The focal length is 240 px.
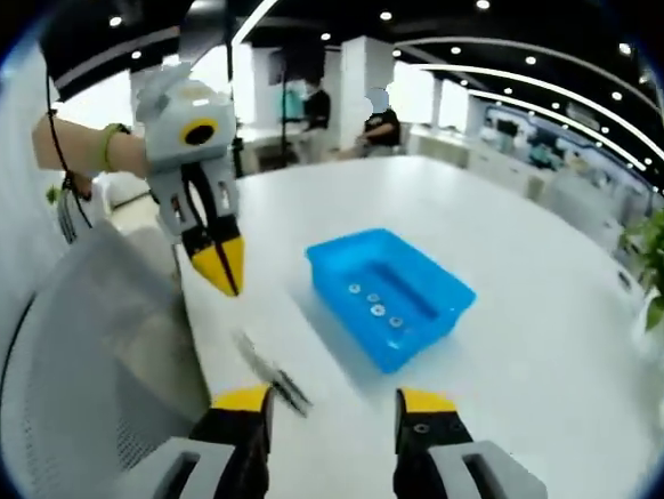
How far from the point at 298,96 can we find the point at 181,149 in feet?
6.293

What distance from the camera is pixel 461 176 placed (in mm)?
901

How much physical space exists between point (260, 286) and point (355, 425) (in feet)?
0.689

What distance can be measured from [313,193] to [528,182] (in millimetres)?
2313

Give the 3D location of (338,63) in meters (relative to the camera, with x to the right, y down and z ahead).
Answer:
(0.120, -3.483, 3.518)

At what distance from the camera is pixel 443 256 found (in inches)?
14.84

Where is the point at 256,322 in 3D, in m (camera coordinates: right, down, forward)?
(-0.087, 0.082, 0.256)

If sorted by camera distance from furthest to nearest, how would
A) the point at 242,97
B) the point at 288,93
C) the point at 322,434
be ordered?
the point at 242,97 → the point at 288,93 → the point at 322,434

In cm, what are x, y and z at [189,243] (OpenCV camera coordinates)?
(-11.8, -0.7, 17.7)

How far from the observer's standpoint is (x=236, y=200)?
8.17 inches

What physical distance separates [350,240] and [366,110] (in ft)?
12.568

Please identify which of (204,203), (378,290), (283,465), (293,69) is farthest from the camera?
(293,69)

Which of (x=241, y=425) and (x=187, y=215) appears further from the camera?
(x=187, y=215)

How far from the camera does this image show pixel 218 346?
22.4 centimetres

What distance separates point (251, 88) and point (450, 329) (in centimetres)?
428.2

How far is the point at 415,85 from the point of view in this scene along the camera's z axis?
12.991 feet

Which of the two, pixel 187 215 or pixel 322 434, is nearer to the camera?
pixel 322 434

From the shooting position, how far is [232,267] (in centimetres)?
19.6

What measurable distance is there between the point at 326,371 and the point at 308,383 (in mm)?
21

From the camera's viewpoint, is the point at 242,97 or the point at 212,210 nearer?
the point at 212,210

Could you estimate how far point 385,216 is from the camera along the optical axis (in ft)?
1.619

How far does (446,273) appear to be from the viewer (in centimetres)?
25.0

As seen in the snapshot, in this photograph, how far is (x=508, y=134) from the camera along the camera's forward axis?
3289 mm
